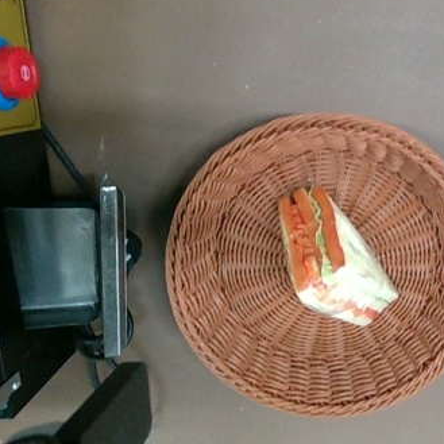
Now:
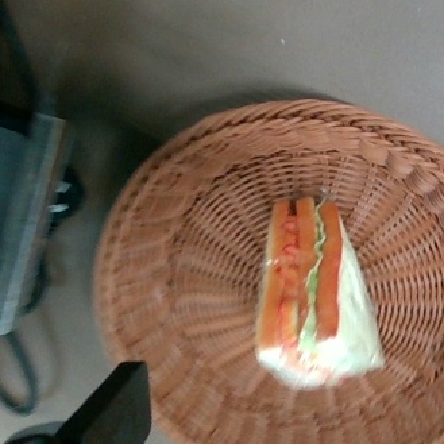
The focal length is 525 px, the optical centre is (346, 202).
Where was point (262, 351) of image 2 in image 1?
[300, 293]
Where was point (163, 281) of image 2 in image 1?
[218, 288]
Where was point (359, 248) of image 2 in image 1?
[350, 214]
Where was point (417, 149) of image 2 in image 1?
[363, 127]
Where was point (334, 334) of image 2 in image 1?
[343, 264]
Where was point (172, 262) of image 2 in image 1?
[219, 272]
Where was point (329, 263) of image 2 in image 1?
[328, 224]
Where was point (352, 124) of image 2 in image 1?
[313, 126]
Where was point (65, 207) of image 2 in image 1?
[130, 256]
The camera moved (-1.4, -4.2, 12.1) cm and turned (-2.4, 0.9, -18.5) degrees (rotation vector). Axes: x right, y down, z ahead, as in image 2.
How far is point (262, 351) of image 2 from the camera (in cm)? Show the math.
Same point in image 1: (300, 293)
Lens distortion: small
Without the rotation = (300, 293) rotated by (2.4, -0.9, 18.5) degrees = (269, 251)
Shift in y = 251 - 351 = -100 px
Pixels from centre = 251 - 202 = 49 px
Depth = (focal length * move down - pixels from centre * move ahead) / shift = (525 * (-4.2) - 49 * 12.1) / (-100) = (-2205 - 592.9) / (-100) = -2797.9 / (-100) = 28.0 cm
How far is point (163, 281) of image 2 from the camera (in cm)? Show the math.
Same point in image 1: (218, 288)
Lens distortion: small
Without the rotation = (218, 288) rotated by (2.4, -0.9, 18.5) degrees = (193, 220)
Shift in y = 220 - 281 = -61 px
Pixels from centre = 220 - 202 = 18 px
Depth = (focal length * move down - pixels from centre * move ahead) / shift = (525 * (-4.2) - 18 * 12.1) / (-61) = (-2205 - 217.8) / (-61) = -2422.8 / (-61) = 39.7 cm
